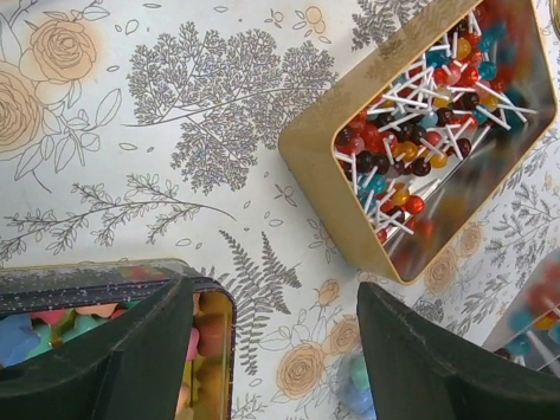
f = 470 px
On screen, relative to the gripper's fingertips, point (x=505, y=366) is lower.
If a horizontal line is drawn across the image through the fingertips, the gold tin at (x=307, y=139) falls above it.
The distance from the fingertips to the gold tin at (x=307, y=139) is 13 centimeters.
